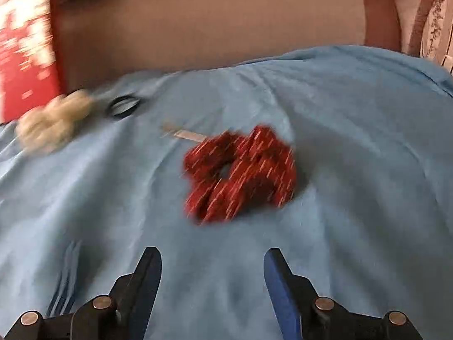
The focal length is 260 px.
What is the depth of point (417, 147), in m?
0.209
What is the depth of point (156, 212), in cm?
21.1
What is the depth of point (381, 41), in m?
0.347
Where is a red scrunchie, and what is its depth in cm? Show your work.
Location: (263, 174)
Edge pixels: (192, 182), (294, 163)
Size in the image = √((294 − 192)² + (182 − 163)²) = 104 px
True size ≈ 8.2 cm
Depth = focal length × true size ÷ size in the image = 260 × 8.2 ÷ 104 = 20.5 cm
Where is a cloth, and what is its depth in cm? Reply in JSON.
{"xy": [409, 214], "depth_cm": 16.8}
